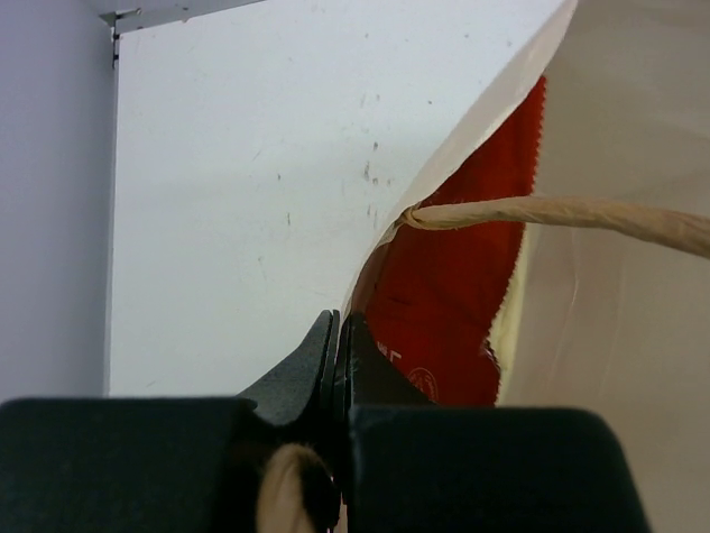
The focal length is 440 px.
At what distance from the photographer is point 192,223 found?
48.3 cm

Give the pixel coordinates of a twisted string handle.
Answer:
(559, 213)

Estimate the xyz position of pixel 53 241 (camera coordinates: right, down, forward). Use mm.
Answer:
(-327, -27, 476)

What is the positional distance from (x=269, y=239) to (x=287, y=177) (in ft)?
0.226

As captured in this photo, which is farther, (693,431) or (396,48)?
(396,48)

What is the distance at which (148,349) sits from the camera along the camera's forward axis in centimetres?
46.9

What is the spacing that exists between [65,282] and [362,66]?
1.322ft

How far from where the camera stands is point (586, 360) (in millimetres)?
362

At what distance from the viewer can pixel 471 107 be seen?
0.432m

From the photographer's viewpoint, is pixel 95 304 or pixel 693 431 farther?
pixel 95 304

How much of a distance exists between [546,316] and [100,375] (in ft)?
1.576

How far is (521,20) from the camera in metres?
0.441

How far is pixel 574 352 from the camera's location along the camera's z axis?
0.366 meters

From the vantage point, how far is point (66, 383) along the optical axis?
1.549 ft

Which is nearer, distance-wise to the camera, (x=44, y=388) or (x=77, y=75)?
(x=44, y=388)

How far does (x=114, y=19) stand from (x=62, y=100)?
0.148m

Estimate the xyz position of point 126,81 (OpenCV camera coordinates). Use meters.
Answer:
(-0.280, -0.226, 0.536)

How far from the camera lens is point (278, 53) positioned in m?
0.497
